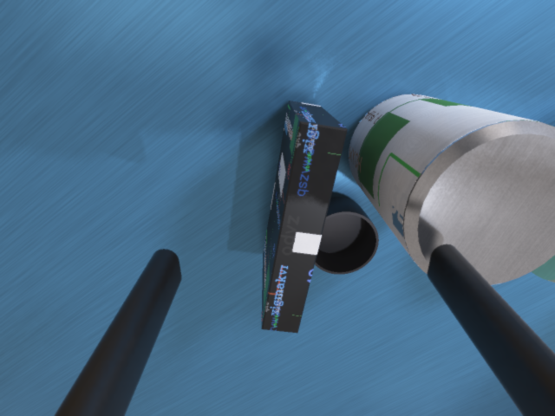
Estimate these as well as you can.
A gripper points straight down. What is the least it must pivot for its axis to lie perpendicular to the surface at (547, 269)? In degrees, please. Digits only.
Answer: 90
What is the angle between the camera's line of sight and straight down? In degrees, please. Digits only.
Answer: 24
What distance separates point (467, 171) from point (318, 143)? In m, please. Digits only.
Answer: 0.06
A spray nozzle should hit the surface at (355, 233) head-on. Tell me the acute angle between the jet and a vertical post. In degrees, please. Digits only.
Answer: 0
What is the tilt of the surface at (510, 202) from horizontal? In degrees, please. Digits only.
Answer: 0
